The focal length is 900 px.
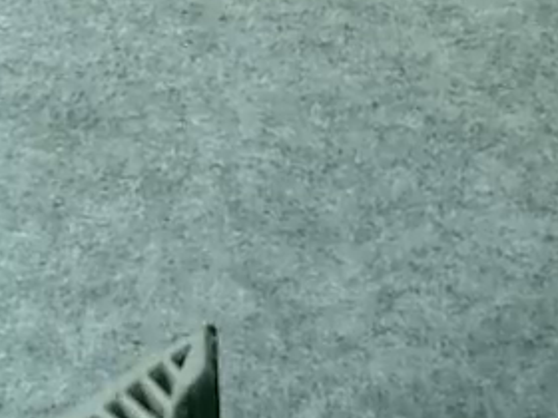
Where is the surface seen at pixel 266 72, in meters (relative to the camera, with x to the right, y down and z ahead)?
(-0.004, -0.038, 0.250)

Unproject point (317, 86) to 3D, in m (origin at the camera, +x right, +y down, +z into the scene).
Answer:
(0.011, -0.034, 0.248)

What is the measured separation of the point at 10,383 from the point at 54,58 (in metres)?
0.091

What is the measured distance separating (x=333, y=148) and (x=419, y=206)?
28mm

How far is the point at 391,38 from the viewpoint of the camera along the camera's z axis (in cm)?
25.4

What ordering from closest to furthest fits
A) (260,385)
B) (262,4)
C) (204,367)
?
(204,367) → (260,385) → (262,4)

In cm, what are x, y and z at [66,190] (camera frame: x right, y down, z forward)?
(-5.5, -0.5, 23.5)

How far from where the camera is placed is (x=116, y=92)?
0.811 ft

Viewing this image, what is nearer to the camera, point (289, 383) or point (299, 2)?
point (289, 383)

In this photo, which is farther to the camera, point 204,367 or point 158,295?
point 158,295

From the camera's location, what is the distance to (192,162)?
239 mm

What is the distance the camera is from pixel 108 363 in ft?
0.705

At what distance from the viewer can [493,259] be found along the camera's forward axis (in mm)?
226

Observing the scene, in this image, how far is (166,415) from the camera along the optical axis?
10.4cm

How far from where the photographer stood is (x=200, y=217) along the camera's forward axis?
23.2 cm

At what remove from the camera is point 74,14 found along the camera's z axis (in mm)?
258

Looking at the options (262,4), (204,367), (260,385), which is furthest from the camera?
(262,4)

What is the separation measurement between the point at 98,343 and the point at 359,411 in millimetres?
63

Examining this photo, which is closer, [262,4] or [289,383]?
[289,383]

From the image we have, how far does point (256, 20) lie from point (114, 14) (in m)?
0.040

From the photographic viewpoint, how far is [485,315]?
21.9cm

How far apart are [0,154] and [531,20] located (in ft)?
0.496
